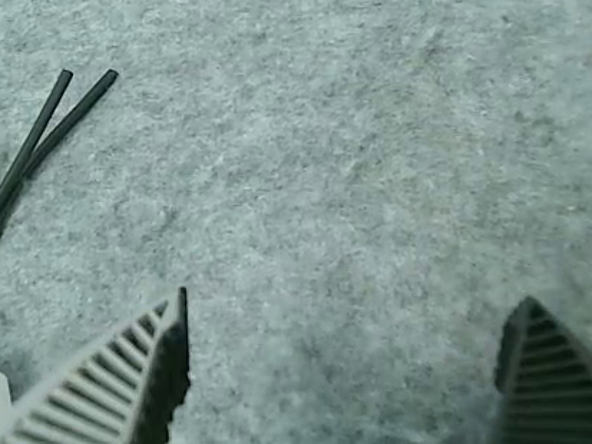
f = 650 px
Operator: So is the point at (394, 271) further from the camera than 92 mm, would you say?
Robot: yes
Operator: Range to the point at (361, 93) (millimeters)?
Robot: 222
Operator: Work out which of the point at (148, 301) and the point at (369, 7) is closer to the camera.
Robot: point at (148, 301)
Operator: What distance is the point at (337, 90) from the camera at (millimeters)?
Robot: 225
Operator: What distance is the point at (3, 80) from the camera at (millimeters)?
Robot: 252
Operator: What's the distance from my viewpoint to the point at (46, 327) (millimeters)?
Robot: 195
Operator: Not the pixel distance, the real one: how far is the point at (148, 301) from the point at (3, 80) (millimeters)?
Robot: 124
